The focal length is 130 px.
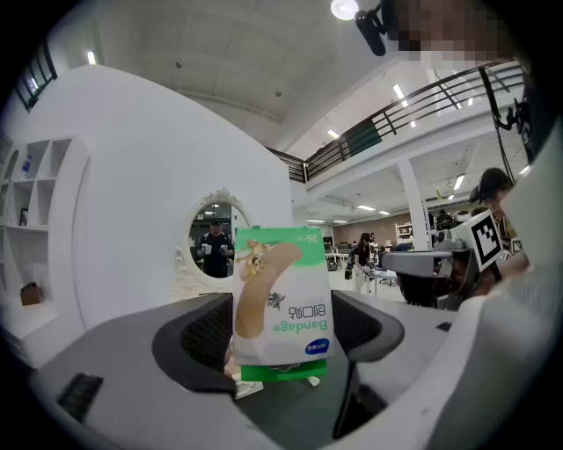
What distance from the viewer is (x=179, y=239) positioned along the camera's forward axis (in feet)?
2.450

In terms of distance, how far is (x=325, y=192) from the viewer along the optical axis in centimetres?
337.7

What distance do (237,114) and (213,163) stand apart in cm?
491.9

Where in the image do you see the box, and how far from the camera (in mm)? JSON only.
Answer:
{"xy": [283, 290], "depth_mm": 101}

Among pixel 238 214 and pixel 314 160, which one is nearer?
pixel 238 214

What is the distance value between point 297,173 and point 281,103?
2734 millimetres

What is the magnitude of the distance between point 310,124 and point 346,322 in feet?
17.941

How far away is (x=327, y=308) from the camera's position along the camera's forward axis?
0.096 metres

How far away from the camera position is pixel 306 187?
374.0cm

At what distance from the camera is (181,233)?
2.498 ft

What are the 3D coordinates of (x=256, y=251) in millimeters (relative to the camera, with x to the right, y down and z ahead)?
(-23, 24, 113)

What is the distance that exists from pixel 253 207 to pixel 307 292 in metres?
1.039

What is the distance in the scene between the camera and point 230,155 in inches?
41.06

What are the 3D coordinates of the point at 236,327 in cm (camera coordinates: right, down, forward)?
(-3.9, 8.5, 8.9)

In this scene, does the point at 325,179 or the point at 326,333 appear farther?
the point at 325,179

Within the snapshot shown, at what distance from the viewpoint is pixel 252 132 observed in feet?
14.665

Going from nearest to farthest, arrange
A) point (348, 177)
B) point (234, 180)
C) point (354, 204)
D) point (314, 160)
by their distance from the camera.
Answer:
point (234, 180), point (348, 177), point (314, 160), point (354, 204)

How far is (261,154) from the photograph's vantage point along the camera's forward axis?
1.235 m
